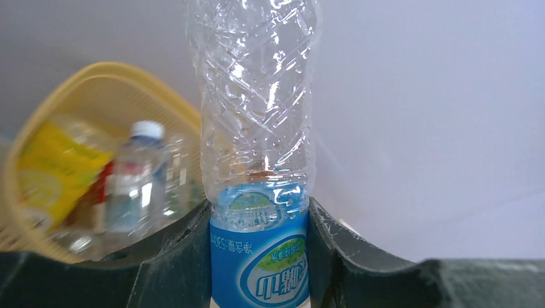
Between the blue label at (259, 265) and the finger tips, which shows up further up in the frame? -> the finger tips
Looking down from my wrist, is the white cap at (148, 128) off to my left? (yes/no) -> yes
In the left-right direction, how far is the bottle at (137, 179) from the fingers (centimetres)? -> left: 14.0 cm
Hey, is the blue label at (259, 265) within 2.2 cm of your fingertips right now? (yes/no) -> no
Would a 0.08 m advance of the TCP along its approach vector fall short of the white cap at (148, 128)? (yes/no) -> yes
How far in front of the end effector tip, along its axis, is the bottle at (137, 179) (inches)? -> roughly 3.8 in
